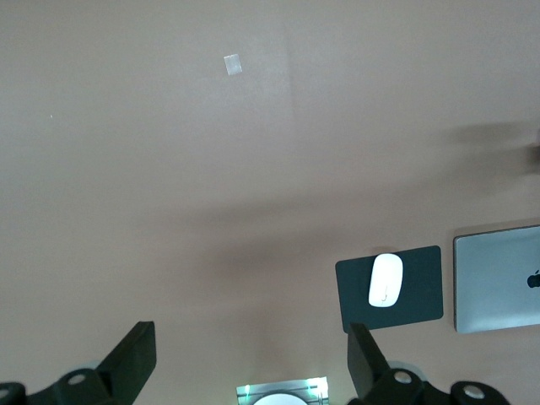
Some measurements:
**Question:** After turning this image a quarter turn clockwise, is the laptop above or below the mouse?
**Answer:** below

**Question:** To spot the laptop near the beginning of an edge-to-edge sweep of the photo, should the sweep begin at the left or right edge?
**Answer:** right

**Question:** If the left half of the photo were blacked out, could you still see the mouse?
**Answer:** yes

